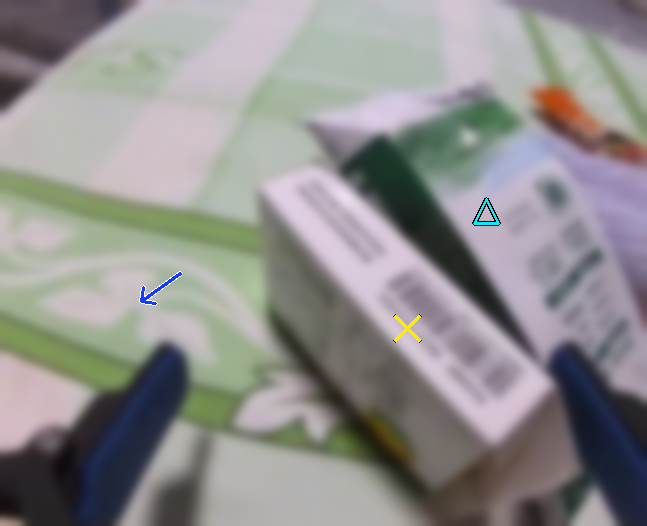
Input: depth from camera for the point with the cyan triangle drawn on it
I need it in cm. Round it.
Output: 12 cm
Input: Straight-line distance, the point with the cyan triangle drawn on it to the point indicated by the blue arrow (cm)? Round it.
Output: 14 cm
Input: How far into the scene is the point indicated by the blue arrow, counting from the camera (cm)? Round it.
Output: 17 cm
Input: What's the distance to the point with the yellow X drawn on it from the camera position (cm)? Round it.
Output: 10 cm
